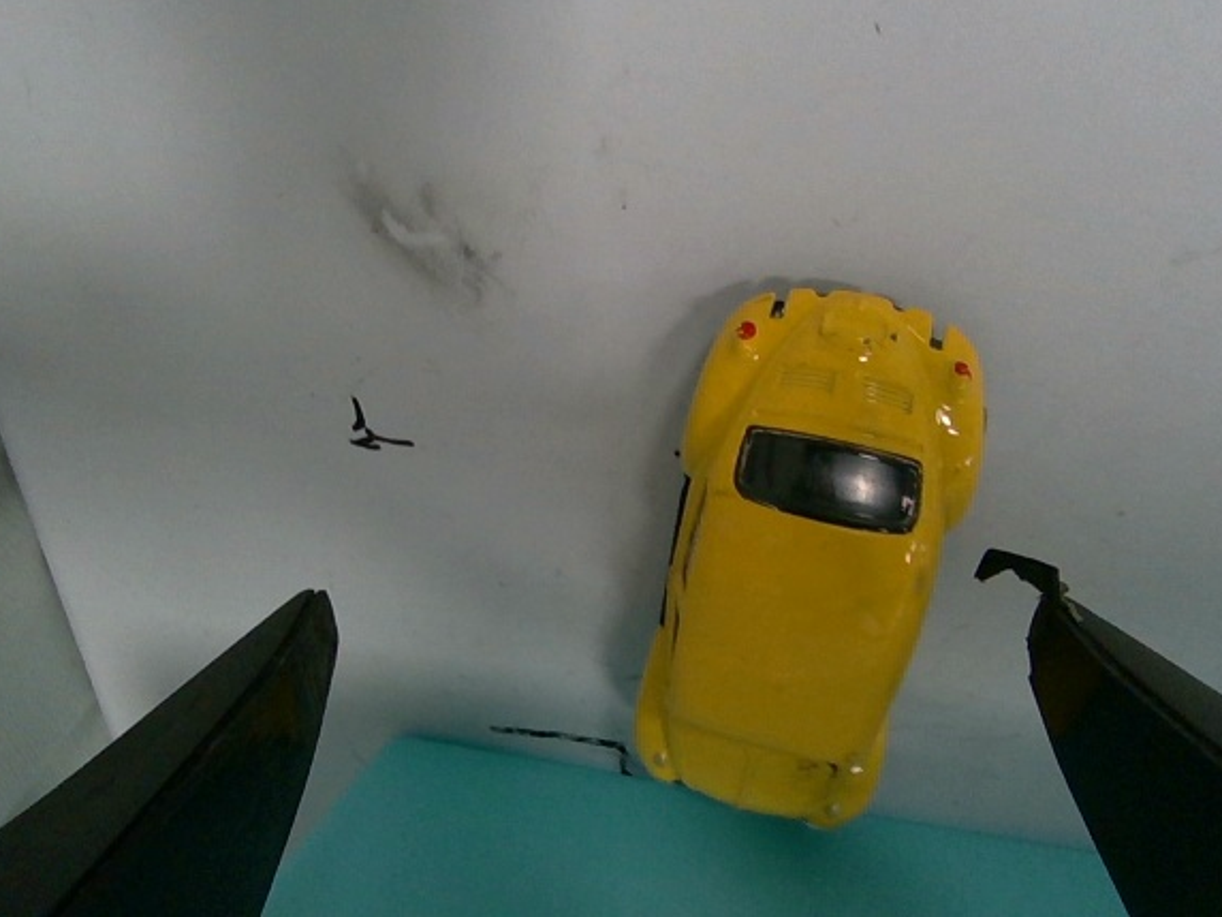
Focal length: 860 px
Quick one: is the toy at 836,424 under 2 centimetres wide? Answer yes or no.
no
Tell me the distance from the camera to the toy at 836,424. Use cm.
approx. 12 centimetres
